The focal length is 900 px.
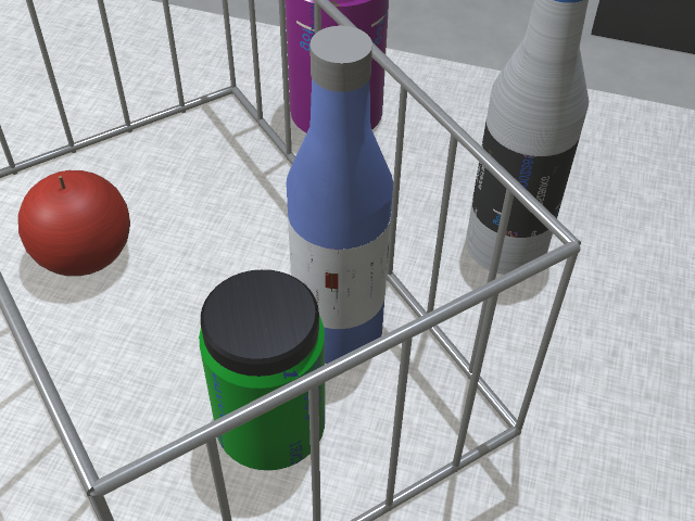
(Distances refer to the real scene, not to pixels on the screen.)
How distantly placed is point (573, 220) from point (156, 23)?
42.5cm

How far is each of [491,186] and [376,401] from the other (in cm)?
15.9

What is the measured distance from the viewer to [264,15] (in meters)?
2.21

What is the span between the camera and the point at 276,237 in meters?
0.66

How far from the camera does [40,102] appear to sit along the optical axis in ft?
2.48

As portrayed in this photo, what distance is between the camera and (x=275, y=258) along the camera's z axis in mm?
646

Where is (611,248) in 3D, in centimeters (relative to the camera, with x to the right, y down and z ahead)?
(19.4, -0.9, 65.7)

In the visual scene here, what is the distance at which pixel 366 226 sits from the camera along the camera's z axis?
0.49 metres

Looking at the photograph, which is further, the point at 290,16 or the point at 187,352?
the point at 290,16

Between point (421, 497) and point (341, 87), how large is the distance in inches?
9.73

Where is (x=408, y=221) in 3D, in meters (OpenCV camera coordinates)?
(0.046, -0.029, 0.672)

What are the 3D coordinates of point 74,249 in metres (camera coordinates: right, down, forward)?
(-0.180, -0.007, 0.589)

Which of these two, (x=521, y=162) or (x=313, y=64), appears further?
(x=521, y=162)

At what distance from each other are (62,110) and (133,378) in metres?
0.23

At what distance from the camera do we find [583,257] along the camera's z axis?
2.135 ft

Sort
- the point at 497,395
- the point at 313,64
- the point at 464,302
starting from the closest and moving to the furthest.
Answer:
the point at 464,302 < the point at 313,64 < the point at 497,395

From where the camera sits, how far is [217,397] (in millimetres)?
488

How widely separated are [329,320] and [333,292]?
2.9 cm

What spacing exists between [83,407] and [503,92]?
32.6cm

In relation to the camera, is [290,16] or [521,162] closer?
[521,162]

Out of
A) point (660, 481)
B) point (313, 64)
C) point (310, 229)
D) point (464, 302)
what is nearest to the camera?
point (464, 302)

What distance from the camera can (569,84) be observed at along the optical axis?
1.718ft

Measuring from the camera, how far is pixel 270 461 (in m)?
0.52
